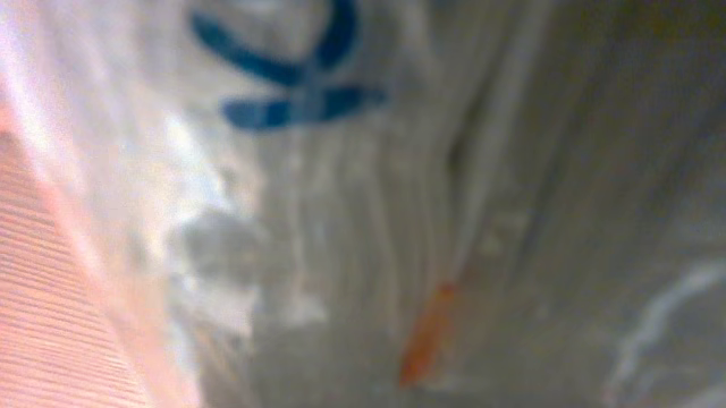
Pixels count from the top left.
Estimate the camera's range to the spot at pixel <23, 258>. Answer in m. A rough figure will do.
That's 0.15 m.
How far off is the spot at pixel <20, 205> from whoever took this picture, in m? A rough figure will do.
I'd estimate 0.14 m.
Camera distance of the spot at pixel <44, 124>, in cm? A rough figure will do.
Looks like 13 cm.
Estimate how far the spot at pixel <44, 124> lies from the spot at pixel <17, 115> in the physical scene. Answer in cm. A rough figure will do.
My estimate is 1 cm.
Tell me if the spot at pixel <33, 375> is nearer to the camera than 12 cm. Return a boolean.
False
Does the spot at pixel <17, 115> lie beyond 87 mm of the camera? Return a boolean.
True
